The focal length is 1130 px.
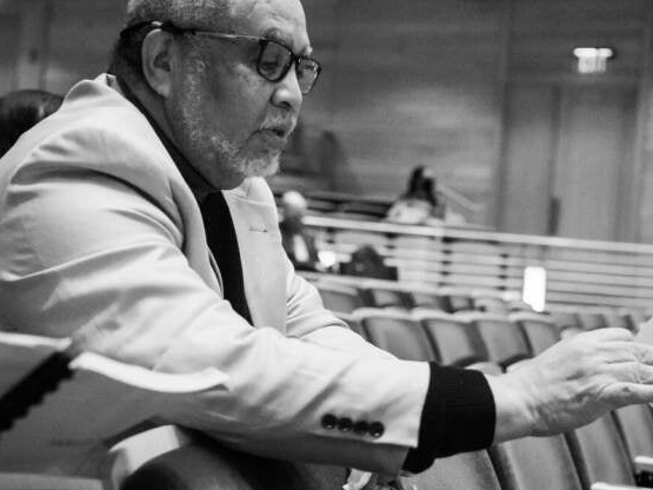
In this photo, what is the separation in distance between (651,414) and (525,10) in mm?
9905

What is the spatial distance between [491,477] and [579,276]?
8964 mm

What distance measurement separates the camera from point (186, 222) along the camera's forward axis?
1152 mm

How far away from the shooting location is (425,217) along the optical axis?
9.88m

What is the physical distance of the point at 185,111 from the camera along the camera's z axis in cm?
136

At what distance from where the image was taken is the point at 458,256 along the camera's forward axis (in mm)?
9631

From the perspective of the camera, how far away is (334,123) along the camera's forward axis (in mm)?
12734

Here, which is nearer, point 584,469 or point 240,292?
point 240,292

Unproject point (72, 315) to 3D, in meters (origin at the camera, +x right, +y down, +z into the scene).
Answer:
(-0.22, 0.06, 0.98)

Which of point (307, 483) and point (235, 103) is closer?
point (307, 483)

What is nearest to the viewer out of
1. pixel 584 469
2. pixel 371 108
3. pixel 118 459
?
pixel 118 459

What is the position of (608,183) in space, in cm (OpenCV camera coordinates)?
(304, -67, 1198)

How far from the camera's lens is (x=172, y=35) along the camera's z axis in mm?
1345

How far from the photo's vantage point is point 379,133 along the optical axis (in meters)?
12.5

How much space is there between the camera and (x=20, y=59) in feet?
46.8

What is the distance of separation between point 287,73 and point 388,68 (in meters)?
11.4

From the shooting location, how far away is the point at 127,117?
117 centimetres

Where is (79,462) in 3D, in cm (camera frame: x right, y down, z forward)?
(-16, 14, 76)

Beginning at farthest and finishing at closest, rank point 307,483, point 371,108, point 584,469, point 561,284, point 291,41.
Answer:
point 371,108 > point 561,284 > point 584,469 > point 291,41 > point 307,483

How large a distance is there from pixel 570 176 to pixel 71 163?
11441 mm

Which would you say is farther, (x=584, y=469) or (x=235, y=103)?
(x=584, y=469)

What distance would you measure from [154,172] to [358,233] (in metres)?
9.17

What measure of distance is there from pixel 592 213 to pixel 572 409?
448 inches
